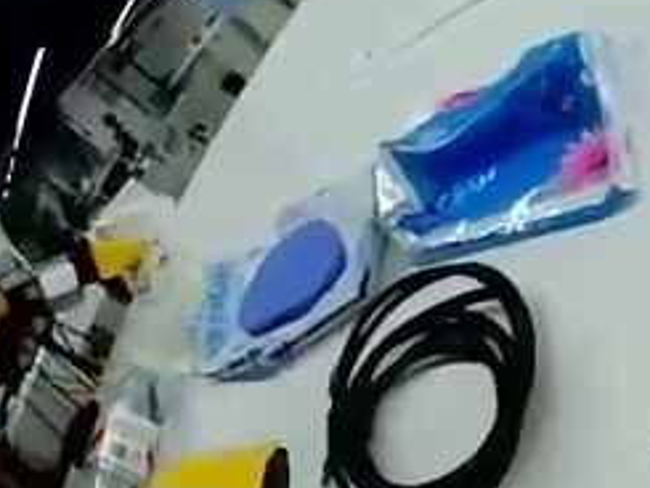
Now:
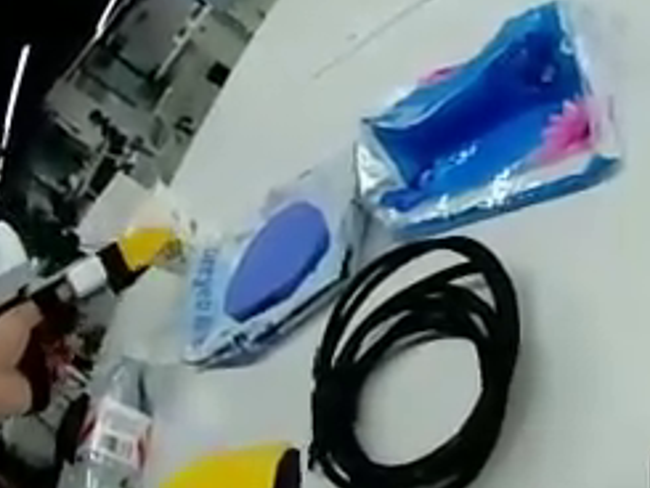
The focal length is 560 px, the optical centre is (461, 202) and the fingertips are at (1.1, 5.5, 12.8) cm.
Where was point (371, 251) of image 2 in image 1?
[389, 274]
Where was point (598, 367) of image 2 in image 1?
[611, 394]
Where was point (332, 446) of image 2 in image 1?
[347, 464]
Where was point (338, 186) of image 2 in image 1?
[355, 206]
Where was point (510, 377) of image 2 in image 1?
[525, 403]
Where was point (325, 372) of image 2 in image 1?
[341, 391]
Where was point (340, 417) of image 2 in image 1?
[355, 436]
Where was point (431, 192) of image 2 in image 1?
[448, 216]
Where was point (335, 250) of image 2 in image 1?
[352, 270]
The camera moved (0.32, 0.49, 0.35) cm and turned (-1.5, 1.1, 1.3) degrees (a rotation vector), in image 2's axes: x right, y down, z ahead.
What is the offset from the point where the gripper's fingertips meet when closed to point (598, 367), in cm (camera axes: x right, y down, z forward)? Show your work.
Same point in image 1: (611, 394)
Lens distortion: too large to triangulate
Depth by eye: about 16.9 cm
Right of the camera: about 4.3 cm
Down from the camera: about 5.3 cm
From the fingertips = (right, down, depth) - fingertips = (4.3, 5.3, 16.9) - (1.1, 5.5, 12.8) = (3.2, -0.2, 4.1) cm
Between the fingers? no
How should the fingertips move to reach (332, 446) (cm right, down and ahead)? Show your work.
Same point in image 1: (347, 464)
Lens distortion: noticeable, but triangulation still works here
Without the rotation = (347, 464) rotated by (1.5, -1.1, -1.3) degrees = (343, 450)
Disparity in x = 343 - 332 = 11 px
Pixels from centre = 343 - 461 = -118 px
Depth = (focal length * move right - pixels from centre * move ahead) / disparity = (560 * 0.32 - (-118) * 0.35) / 11 = (179.2 - (-41.3)) / 11 = 220.5 / 11 = 20.0 cm
Right of the camera: about -5.0 cm
Down from the camera: about 9.6 cm
From the fingertips = (right, down, depth) - fingertips = (-5.0, 9.6, 20.0) - (1.1, 5.5, 12.8) = (-6.1, 4.1, 7.2) cm
Between the fingers? no
